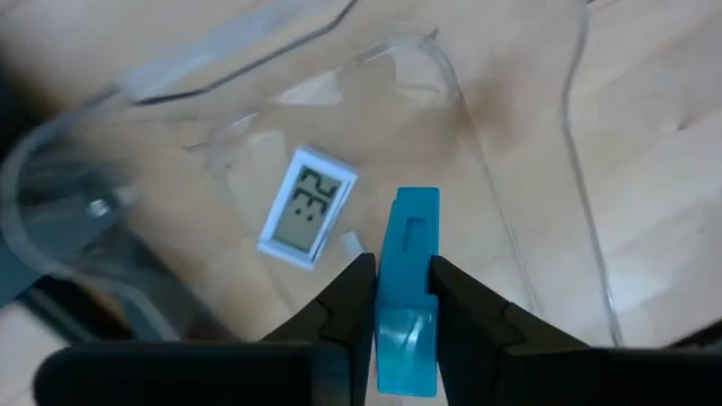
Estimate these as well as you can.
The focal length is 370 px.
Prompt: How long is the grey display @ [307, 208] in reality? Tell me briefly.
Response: 63mm.

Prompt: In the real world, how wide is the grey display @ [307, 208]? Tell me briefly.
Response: Approximately 33mm.

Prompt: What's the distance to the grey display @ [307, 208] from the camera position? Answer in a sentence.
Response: I'd estimate 201mm.

